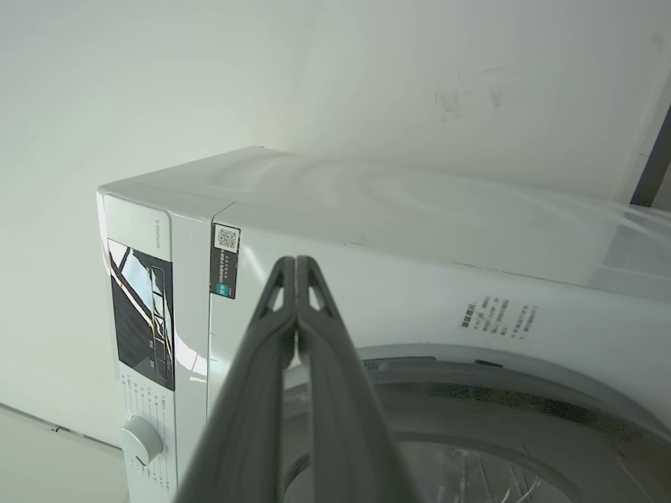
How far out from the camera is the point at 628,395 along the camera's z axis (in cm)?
28.8

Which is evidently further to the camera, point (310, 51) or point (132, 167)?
point (132, 167)

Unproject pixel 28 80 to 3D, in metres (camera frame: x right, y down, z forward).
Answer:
(-0.908, -0.510, 0.887)

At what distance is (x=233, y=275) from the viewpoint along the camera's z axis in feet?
0.956

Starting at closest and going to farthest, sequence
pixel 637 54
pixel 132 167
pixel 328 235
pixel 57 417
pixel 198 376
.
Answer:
1. pixel 328 235
2. pixel 198 376
3. pixel 637 54
4. pixel 132 167
5. pixel 57 417

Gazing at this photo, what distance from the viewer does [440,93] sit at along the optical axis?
762 mm

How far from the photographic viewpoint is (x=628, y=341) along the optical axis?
10.71 inches

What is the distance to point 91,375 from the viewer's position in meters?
1.249

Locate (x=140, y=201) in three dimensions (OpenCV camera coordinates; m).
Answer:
(-0.177, -0.046, 0.293)

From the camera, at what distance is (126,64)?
841 millimetres

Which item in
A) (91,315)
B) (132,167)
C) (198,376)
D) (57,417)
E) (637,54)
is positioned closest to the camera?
(198,376)

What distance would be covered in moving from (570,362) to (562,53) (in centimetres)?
69.4

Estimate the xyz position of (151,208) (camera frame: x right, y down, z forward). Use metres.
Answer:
(-0.164, -0.039, 0.289)

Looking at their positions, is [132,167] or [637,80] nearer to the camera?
[637,80]

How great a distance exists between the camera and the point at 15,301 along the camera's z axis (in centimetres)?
117.7

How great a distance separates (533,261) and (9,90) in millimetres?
1395

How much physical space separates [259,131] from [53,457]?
1634mm

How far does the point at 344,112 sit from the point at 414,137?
0.170 metres

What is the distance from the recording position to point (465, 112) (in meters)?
0.768

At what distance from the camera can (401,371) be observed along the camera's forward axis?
0.260 metres

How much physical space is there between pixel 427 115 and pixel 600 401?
662 mm

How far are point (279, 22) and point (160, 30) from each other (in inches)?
12.47

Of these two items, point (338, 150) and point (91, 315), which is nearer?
point (338, 150)
